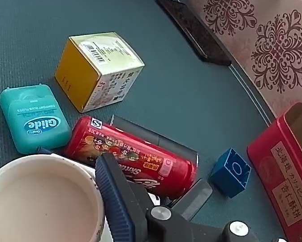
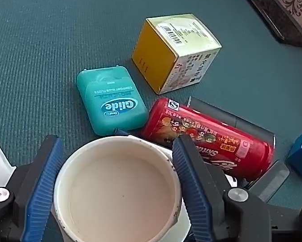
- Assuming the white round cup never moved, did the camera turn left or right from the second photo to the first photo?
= right
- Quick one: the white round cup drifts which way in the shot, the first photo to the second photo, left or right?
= right
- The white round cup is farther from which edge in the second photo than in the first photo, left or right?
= left
